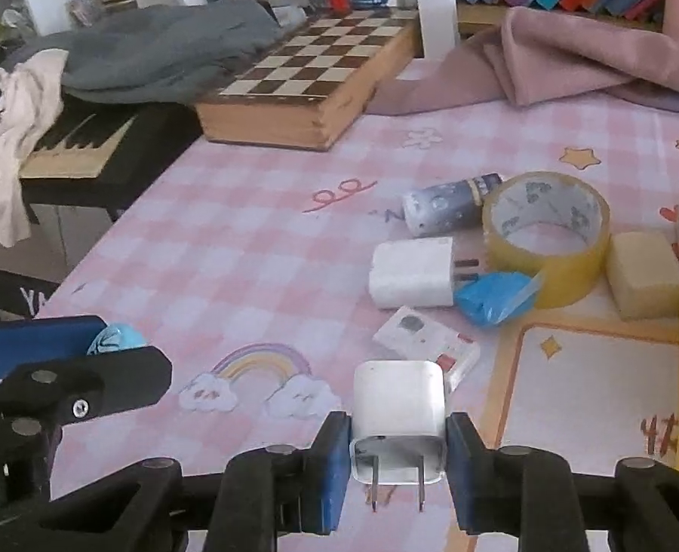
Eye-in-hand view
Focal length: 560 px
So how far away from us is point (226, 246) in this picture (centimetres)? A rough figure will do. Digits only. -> 44
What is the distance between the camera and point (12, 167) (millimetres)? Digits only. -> 609
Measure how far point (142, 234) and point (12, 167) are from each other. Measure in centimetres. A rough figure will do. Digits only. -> 29
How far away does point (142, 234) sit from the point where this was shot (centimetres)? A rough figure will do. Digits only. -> 48
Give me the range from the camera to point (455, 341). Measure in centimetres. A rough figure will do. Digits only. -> 32
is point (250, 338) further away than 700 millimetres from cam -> nope
